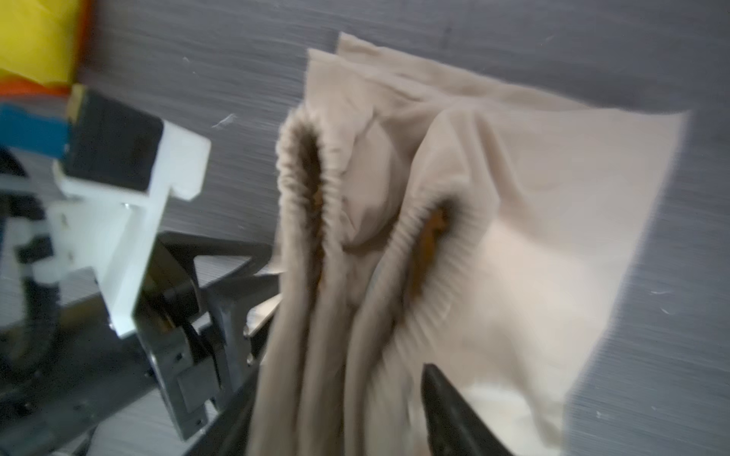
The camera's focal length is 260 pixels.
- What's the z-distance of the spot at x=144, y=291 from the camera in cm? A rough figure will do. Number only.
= 12
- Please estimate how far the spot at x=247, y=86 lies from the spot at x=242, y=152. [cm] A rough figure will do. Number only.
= 5
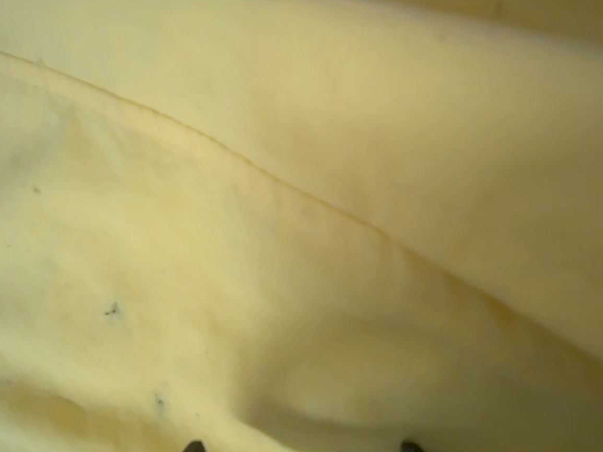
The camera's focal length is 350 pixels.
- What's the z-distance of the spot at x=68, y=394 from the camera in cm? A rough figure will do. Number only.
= 13
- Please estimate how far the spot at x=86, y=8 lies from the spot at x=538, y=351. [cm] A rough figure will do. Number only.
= 14
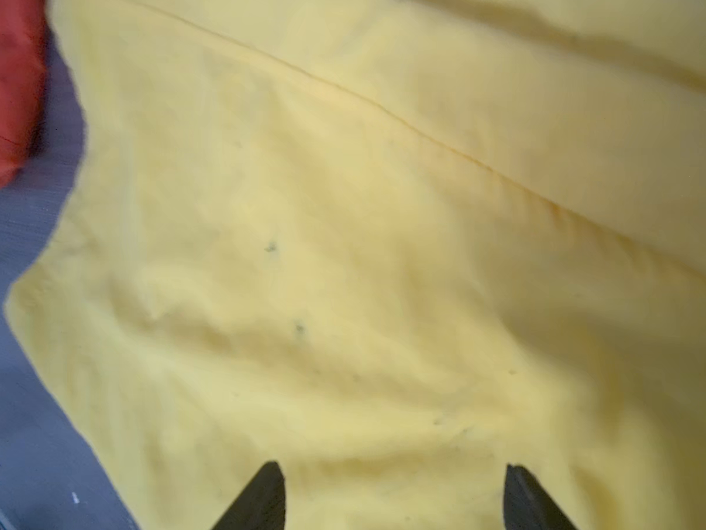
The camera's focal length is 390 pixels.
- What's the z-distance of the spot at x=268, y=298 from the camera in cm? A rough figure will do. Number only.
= 18
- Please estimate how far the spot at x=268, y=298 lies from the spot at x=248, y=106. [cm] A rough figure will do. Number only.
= 8
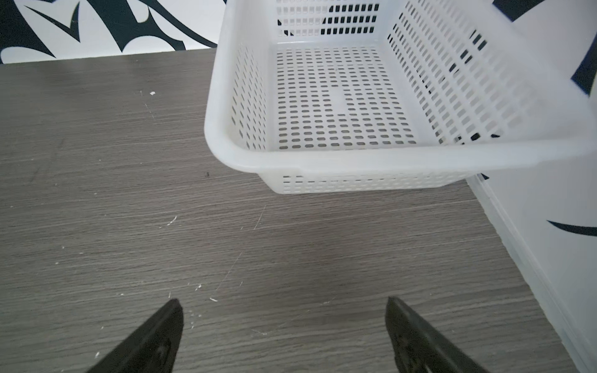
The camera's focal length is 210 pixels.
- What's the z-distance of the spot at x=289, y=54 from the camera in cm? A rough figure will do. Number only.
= 34
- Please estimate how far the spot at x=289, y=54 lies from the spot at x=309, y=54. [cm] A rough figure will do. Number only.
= 3
